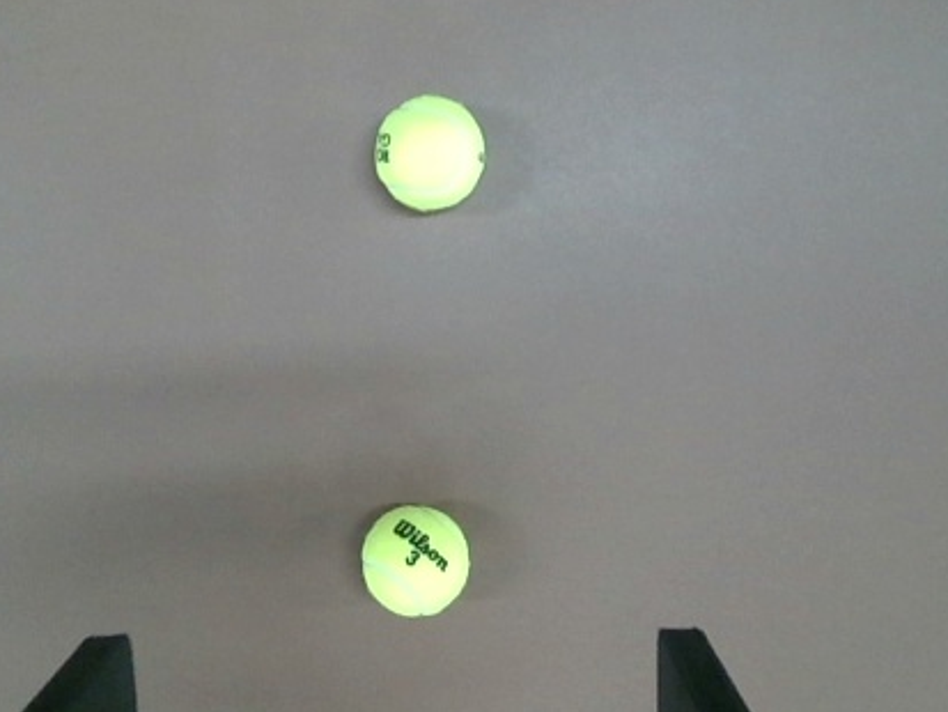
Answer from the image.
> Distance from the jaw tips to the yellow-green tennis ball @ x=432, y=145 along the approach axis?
14.5 inches
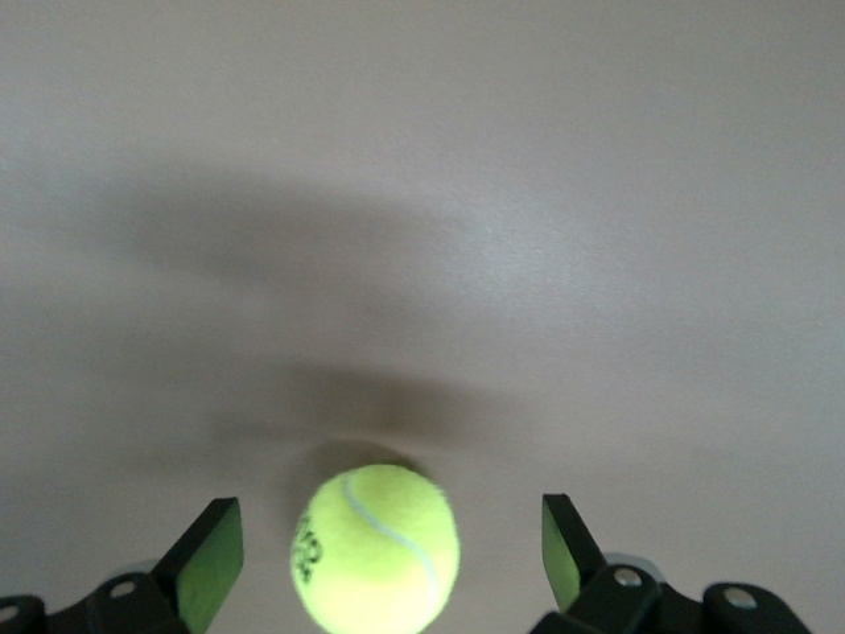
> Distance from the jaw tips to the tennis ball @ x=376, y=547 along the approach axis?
0.9 inches
